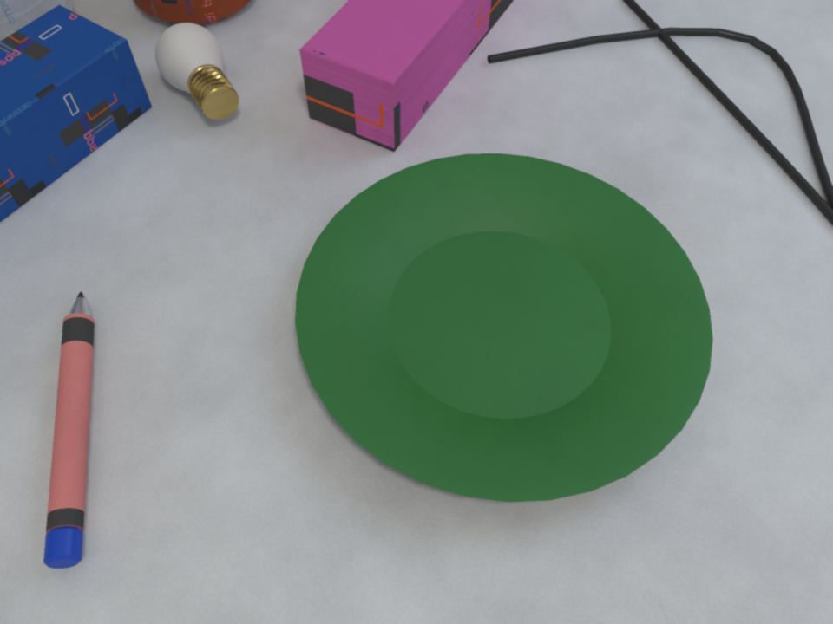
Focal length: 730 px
depth of the pen @ [70, 440]
Answer in meters. Answer: 0.227
Find the distance between the spot at [399, 578] and the camera. Answer in meters. Answer: 0.215
Seen from the camera, which is farther off, the plate @ [503, 328] or the bulb @ [197, 68]? Answer: bulb
the spot at [611, 407] vs the spot at [416, 108], which is further away Answer: spot at [416, 108]
